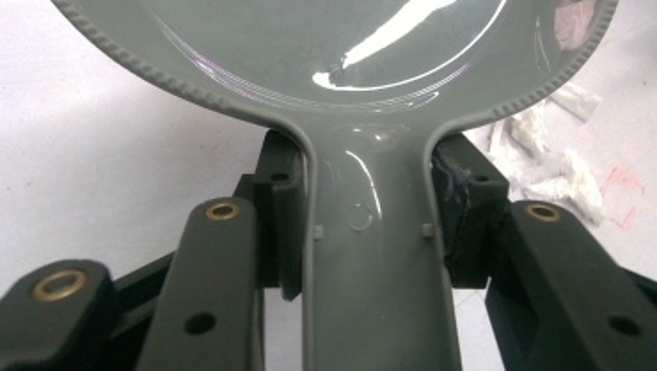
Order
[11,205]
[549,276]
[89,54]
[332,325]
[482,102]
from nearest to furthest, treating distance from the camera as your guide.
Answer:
[549,276] → [332,325] → [482,102] → [11,205] → [89,54]

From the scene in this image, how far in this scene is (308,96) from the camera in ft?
0.370

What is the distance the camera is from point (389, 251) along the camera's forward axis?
0.089 meters

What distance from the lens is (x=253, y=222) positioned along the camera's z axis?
75mm

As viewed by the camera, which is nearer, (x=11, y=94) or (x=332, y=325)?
(x=332, y=325)

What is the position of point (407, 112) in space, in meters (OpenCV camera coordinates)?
(0.022, -0.021, 0.109)

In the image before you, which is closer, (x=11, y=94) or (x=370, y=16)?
(x=370, y=16)

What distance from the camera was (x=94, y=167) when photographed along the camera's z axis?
0.191 m

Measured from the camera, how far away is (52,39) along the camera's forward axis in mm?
223

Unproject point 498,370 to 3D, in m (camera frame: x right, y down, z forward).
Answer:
(0.080, 0.088, 0.179)

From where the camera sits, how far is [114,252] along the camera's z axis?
174mm

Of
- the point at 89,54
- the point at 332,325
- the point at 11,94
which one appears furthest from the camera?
the point at 89,54

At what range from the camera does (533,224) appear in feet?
0.242

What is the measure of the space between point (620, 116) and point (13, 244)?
1.254ft

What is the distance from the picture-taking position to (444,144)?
0.097 m

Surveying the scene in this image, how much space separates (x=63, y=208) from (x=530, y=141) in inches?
10.70

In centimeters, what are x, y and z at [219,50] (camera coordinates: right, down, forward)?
(-3.1, -3.9, 11.1)

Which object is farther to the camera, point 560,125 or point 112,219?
point 560,125

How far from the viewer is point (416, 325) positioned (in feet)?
0.269

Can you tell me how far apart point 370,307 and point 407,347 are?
0.011 meters

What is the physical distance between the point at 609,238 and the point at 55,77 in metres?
0.333

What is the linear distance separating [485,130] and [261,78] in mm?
187

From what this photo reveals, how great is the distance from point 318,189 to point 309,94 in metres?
0.033
